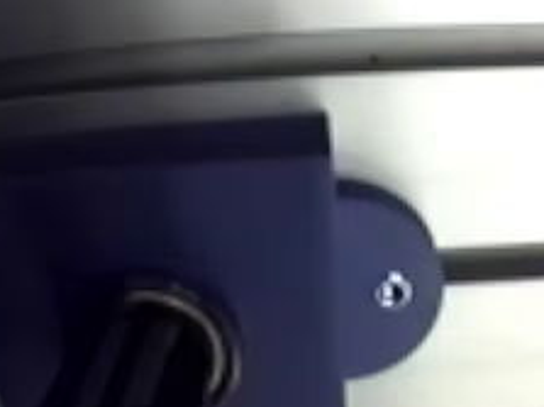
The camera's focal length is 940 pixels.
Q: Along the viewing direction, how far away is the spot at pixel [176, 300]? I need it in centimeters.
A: 17.7cm.
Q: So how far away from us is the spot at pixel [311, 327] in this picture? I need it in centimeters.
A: 18.3cm.
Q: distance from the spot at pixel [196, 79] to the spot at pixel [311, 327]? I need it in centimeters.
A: 5.6cm.
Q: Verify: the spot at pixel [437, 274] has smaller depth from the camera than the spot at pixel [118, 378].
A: No.
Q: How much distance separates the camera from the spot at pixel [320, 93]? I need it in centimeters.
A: 19.0cm.
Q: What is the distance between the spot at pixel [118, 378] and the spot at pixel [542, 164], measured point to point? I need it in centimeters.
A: 10.1cm.
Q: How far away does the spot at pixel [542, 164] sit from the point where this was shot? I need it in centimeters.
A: 19.5cm.
